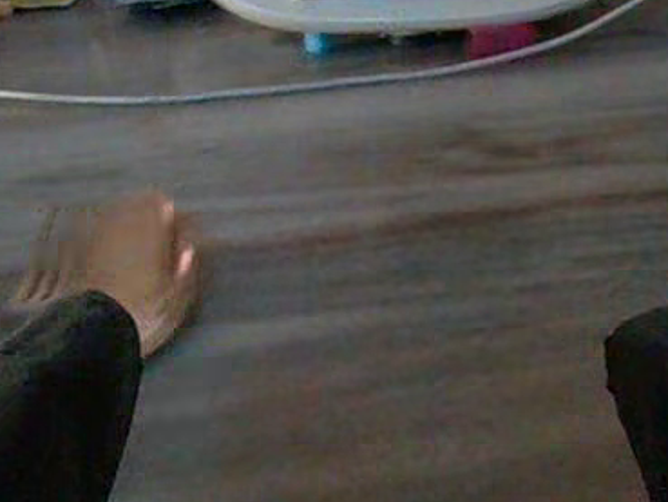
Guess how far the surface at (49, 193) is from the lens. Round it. I'd estimate 12 inches.
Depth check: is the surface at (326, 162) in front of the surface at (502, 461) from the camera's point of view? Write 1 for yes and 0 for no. 0
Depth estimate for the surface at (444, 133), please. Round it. The depth is 12 inches.
